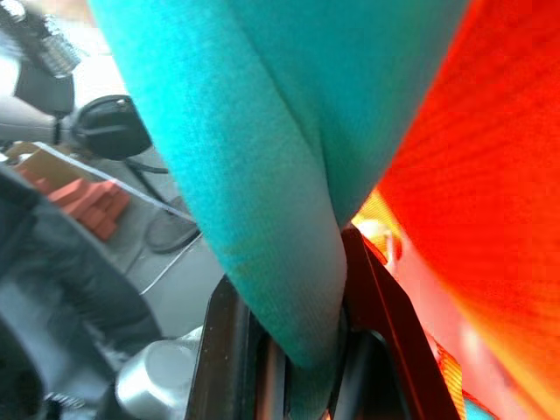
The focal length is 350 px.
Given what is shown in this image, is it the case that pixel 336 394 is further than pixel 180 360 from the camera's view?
No

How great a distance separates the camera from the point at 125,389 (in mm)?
328

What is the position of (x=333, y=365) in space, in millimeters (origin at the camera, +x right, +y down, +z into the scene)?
(11, 29, 64)

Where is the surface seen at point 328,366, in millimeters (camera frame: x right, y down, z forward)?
(10, 29, 64)

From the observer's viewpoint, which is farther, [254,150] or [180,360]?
[180,360]

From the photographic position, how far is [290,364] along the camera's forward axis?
62 millimetres

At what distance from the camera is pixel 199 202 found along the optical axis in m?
0.055

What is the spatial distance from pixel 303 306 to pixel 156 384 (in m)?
0.327

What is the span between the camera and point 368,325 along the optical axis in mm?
57

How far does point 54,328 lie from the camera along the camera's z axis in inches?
23.69

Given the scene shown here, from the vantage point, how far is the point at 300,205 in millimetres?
54

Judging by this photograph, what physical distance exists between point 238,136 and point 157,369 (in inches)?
13.76

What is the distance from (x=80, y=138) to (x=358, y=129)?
30.2 centimetres

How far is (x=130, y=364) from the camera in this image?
34.3 cm

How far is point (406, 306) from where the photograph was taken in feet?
0.206

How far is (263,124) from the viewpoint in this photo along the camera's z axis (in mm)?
52

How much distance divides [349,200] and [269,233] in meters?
0.020

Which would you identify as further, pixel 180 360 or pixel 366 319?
pixel 180 360

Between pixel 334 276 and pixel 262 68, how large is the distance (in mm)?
36

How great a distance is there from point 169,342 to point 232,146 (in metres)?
0.377

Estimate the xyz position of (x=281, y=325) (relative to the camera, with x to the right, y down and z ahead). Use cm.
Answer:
(0.1, 2.0, 5.8)
